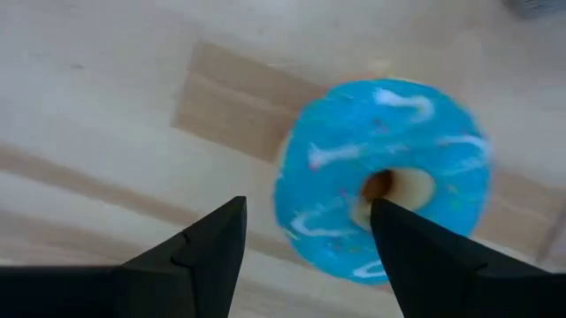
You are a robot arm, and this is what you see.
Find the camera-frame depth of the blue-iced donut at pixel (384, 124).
9.4 centimeters
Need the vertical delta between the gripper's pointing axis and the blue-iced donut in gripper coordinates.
3.4 centimeters up
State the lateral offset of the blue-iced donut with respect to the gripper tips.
2.2 centimeters right
